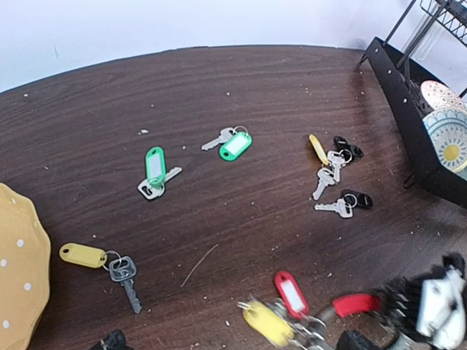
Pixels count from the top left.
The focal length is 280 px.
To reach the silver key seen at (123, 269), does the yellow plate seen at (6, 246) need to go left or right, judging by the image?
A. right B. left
A
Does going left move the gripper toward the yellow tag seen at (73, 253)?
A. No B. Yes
B
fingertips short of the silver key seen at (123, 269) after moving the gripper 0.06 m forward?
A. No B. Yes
B
